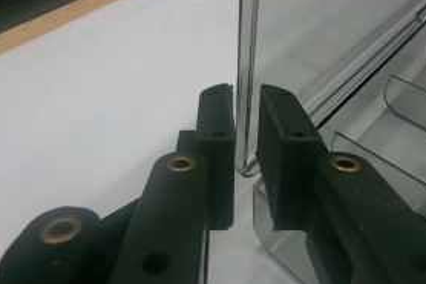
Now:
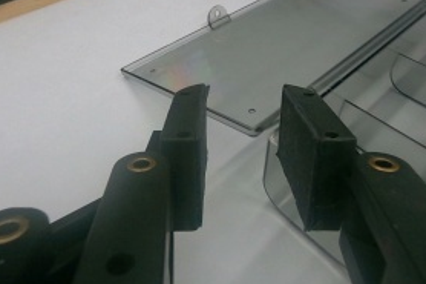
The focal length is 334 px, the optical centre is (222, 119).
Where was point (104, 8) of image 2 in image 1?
[92, 37]
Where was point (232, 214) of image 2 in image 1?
[224, 260]
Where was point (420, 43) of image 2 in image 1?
[415, 58]
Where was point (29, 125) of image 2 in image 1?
[16, 170]
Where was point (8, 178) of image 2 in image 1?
out of view
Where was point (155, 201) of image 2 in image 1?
on the gripper
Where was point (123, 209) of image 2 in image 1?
on the gripper
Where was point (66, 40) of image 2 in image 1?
[53, 75]
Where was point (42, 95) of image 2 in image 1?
[29, 137]
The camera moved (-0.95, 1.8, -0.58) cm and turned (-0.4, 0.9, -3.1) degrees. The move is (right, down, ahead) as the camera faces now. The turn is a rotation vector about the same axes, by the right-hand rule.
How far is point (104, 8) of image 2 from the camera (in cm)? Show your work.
Match in image 1: (92, 37)
Lens distortion: small
Without the rotation = (92, 37) rotated by (0.4, -0.9, 3.1) degrees = (90, 27)
Shift in y = 27 − 8 = 19 px
Pixels from centre = 27 − 119 = -92 px
Depth = (focal length × move down − pixels from centre × move ahead) / shift = (334 × 1.8 − (-92) × (-0.58)) / 19 = (601.2 − 53.36) / 19 = 547.84 / 19 = 28.8 cm
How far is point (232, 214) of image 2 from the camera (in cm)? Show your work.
Match in image 1: (224, 260)
Lens distortion: small
Without the rotation = (224, 260) rotated by (0.4, -0.9, 3.1) degrees = (211, 257)
Shift in y = 257 − 214 = 43 px
Pixels from centre = 257 − 119 = 138 px
Depth = (focal length × move down − pixels from centre × move ahead) / shift = (334 × 1.8 − 138 × (-0.58)) / 43 = (601.2 − (-80.04)) / 43 = 681.24 / 43 = 15.8 cm
